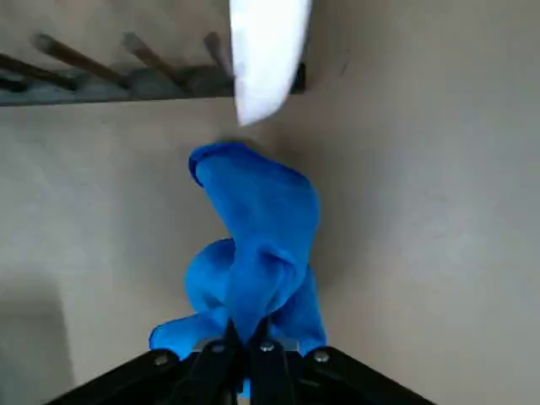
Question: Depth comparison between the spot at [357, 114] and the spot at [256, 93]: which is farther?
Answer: the spot at [357, 114]

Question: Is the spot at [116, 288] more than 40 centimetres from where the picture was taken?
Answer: no

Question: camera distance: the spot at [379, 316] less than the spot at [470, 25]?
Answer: no

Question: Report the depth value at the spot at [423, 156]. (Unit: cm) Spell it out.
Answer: twenty-eight centimetres

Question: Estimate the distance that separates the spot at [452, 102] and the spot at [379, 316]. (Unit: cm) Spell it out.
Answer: twenty centimetres

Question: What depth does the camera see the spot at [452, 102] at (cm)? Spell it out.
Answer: twenty-seven centimetres

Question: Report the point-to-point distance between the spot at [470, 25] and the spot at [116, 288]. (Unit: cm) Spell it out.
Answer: thirty-seven centimetres

